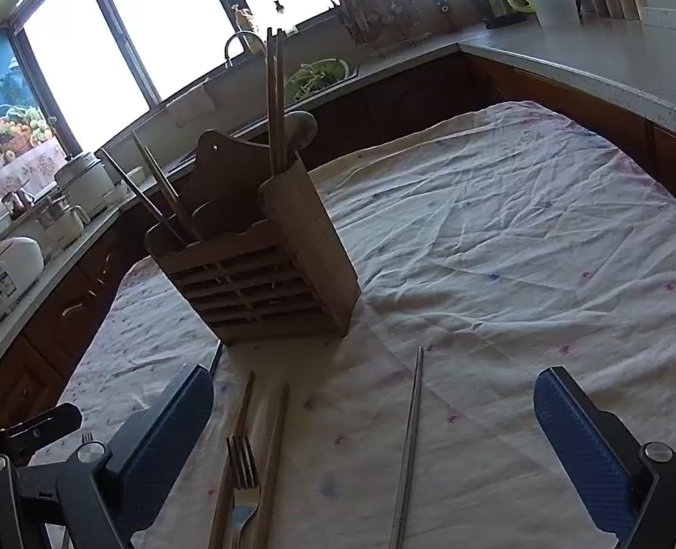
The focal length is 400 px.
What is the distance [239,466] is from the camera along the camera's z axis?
0.257m

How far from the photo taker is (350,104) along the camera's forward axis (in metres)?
1.212

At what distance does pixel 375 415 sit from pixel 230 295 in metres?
0.167

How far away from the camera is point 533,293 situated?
26.3cm

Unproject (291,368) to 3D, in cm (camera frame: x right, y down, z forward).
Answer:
(-3.9, 7.8, 32.6)

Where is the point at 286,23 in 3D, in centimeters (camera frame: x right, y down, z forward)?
(-27.2, -120.3, 165.5)

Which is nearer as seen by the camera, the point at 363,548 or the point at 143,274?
the point at 363,548

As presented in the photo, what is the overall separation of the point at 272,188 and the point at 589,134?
38.3cm

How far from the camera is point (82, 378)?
1.616 ft

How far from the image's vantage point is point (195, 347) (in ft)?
1.380

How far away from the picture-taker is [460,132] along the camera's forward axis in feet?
1.742

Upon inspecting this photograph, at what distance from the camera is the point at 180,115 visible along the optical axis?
5.803 feet

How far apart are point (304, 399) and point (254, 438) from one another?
49 millimetres

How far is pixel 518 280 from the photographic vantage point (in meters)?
0.279

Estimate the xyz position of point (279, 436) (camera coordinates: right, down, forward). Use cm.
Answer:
(-4.3, 11.7, 27.0)

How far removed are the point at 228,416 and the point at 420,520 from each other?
185mm

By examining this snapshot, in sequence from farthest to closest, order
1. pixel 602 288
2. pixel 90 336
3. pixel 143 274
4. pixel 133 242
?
pixel 133 242 > pixel 90 336 > pixel 143 274 > pixel 602 288

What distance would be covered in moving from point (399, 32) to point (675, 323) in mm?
1586

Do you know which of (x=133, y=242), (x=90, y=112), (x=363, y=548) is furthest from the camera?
(x=90, y=112)

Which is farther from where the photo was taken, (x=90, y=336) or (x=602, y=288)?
(x=90, y=336)

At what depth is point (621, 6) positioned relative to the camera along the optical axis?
592 millimetres

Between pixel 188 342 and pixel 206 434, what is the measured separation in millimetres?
156

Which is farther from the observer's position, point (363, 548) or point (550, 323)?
point (550, 323)
